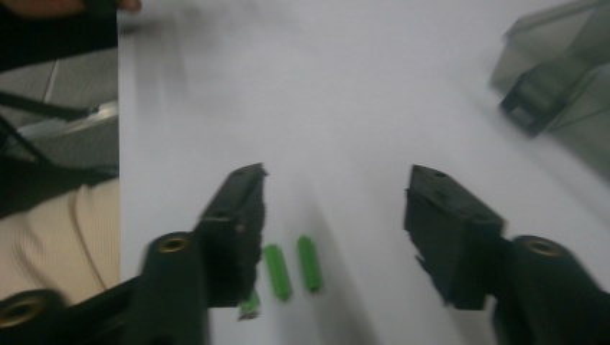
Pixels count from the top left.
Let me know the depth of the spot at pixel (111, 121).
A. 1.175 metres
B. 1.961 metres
A
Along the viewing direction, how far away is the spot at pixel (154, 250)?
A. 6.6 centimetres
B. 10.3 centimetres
A
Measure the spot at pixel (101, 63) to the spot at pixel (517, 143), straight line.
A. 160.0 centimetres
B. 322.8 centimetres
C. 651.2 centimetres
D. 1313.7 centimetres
A
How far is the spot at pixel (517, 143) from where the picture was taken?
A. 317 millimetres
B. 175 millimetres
B
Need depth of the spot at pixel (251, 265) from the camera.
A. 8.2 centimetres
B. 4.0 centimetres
A
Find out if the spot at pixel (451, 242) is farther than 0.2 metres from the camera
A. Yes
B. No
B
